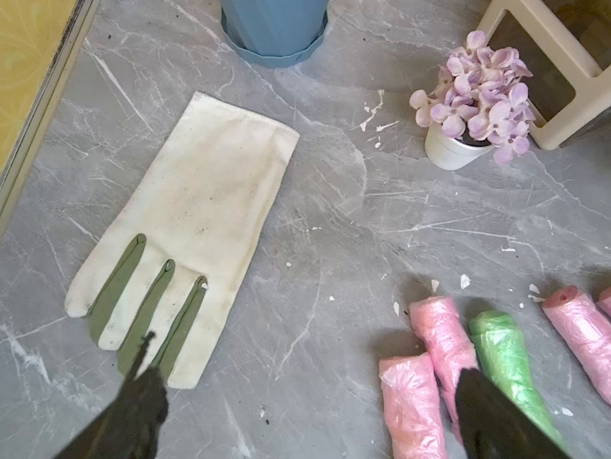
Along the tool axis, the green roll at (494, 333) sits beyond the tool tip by 0.138 m.
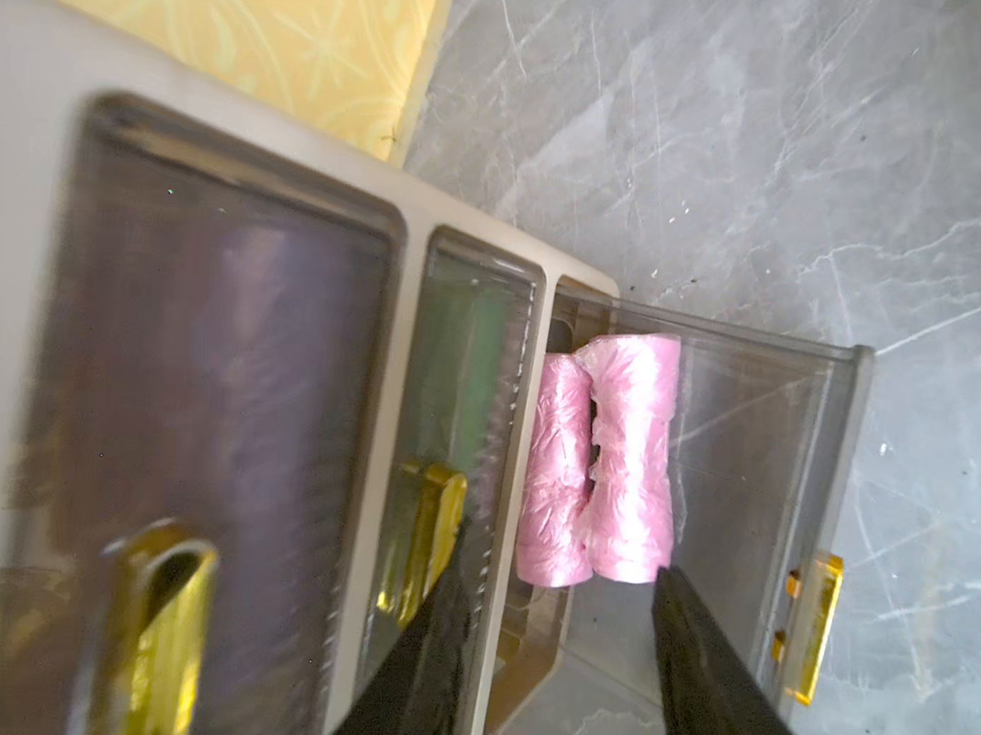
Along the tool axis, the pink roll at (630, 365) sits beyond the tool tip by 0.111 m.
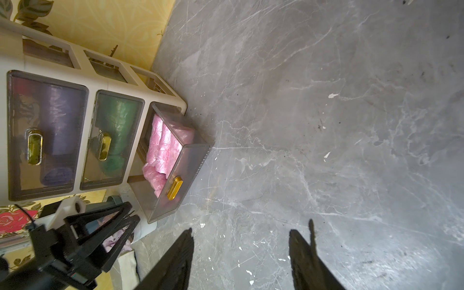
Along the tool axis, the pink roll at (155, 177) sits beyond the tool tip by 0.208 m.
